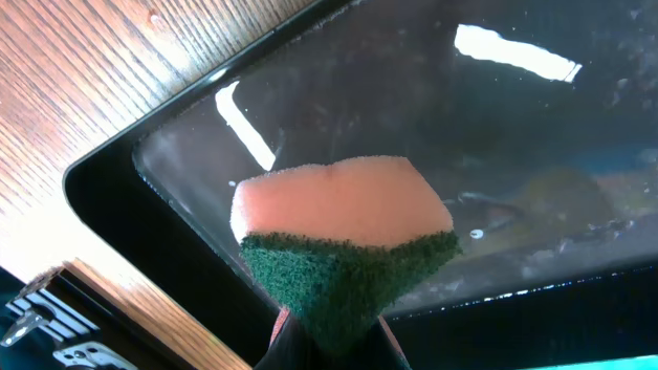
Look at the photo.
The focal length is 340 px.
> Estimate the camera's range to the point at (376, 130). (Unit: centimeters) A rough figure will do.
15 cm
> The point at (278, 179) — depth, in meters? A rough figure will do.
0.08 m
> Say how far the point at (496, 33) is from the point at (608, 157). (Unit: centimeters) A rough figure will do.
7 cm
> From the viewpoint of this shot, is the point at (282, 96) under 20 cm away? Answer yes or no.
yes
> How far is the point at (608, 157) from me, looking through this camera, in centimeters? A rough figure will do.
14 cm
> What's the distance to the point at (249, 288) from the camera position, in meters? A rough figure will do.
0.22 m
